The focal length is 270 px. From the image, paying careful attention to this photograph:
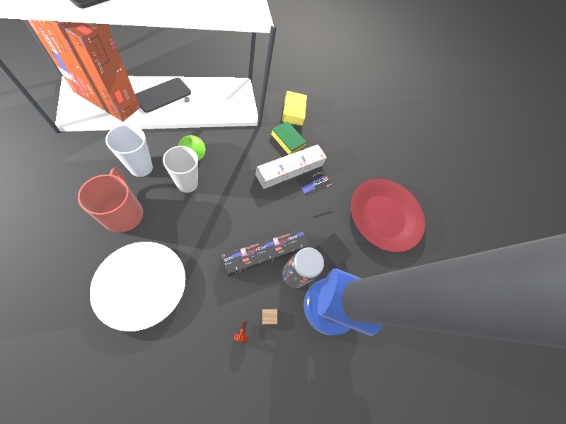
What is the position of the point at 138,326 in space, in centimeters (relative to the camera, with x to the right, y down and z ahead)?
(-27.1, 21.5, 50.3)

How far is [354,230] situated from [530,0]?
1.85 meters

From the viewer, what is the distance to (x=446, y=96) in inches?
38.86

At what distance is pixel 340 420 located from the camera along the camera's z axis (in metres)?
0.52

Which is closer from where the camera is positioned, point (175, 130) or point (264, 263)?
point (264, 263)

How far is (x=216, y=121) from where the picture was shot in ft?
2.40

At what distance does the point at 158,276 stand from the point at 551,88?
5.435 feet

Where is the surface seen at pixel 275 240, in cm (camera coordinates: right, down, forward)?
(-1.7, 6.5, 60.4)

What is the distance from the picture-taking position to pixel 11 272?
20.35 inches

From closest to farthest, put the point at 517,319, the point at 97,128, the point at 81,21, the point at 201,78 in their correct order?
the point at 517,319 → the point at 81,21 → the point at 97,128 → the point at 201,78

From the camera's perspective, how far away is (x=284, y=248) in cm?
60.1

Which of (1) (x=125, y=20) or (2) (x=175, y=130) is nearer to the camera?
(1) (x=125, y=20)

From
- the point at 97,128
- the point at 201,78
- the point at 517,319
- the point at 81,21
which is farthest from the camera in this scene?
the point at 201,78

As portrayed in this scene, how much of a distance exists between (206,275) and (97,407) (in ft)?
0.91

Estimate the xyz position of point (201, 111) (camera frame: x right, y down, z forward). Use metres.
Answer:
(-0.223, -0.277, 0.738)

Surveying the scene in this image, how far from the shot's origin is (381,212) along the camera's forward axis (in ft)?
2.38

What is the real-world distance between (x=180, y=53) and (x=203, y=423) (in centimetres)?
95.2

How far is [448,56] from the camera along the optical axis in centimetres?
109.7

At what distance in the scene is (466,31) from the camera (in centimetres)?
120.4

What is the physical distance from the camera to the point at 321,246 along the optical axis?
0.61 m

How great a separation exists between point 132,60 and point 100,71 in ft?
0.93

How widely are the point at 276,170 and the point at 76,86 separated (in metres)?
0.53
